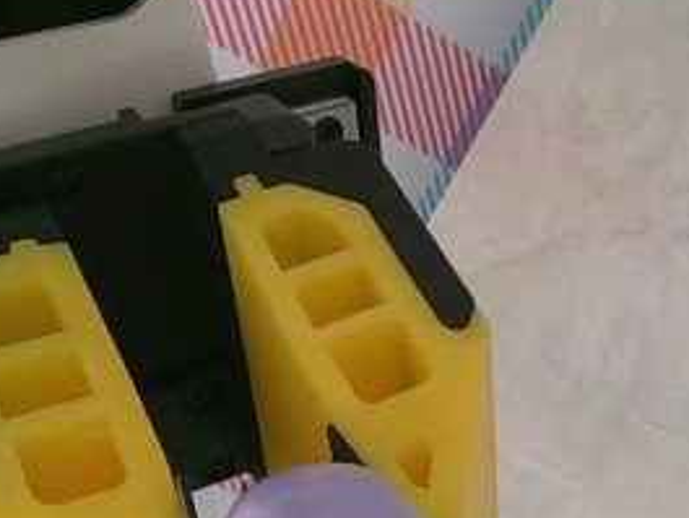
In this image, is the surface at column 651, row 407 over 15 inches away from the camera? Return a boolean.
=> true
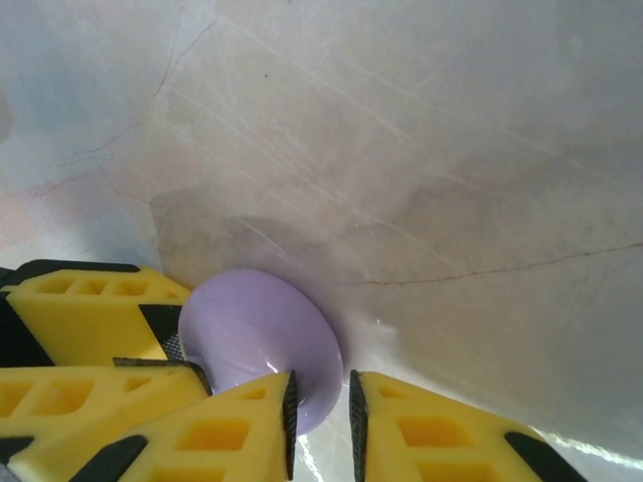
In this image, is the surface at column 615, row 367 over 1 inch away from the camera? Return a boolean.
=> true
